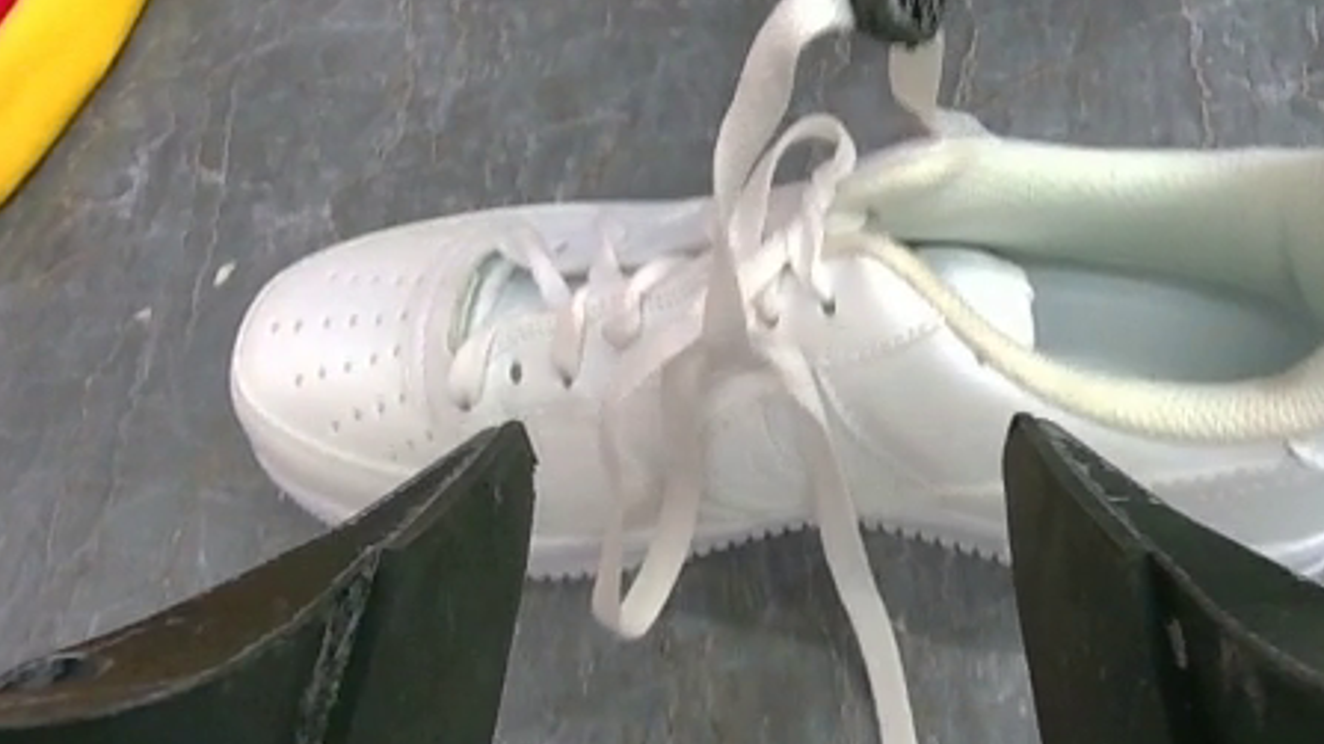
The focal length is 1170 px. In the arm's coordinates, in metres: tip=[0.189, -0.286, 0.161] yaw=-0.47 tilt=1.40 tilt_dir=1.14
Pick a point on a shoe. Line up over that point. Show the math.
Shoe: pixel (753, 360)
Spot straight below the gripper: (886, 687)
Offset right in the picture ≈ -0.012 m
Offset up in the picture ≈ 0.040 m
Picture right, in the arm's axes = (cos(yaw), sin(yaw)) = (cos(-0.47), sin(-0.47)) = (0.892, -0.453)
Picture up, in the arm's axes = (-sin(yaw), cos(yaw)) = (0.453, 0.892)
Move = offset right × picture right + offset up × picture up = -0.012 × (0.892, -0.453) + 0.040 × (0.453, 0.892) = (0.007, 0.041) m
New position = tip + move = (0.189, -0.286) + (0.007, 0.041) = (0.196, -0.245) m
Length of the move = √(0.007² + 0.041²) = 0.042 m
Lined up to begin with (within 0.02 m)? 0.042 ≥ 0.02, so no
